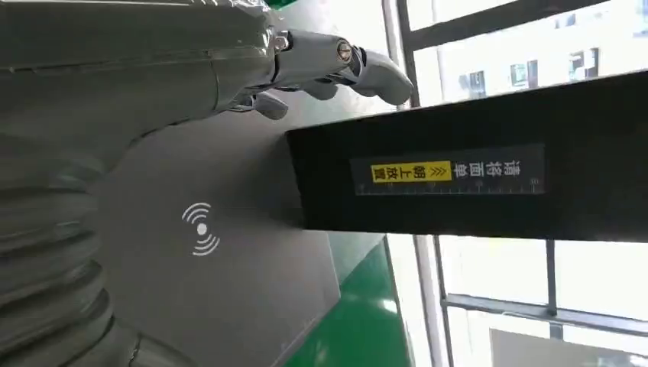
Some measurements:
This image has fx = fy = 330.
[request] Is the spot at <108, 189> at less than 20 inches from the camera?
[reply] Yes.
